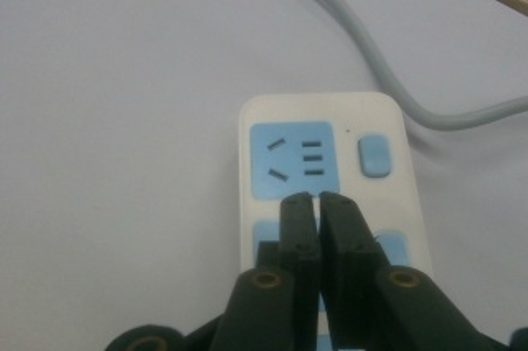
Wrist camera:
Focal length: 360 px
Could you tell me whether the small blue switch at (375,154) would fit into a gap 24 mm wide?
Yep.
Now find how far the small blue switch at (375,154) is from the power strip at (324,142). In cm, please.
2.2 cm.
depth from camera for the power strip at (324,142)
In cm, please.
14.9 cm.
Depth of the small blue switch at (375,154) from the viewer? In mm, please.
148 mm.
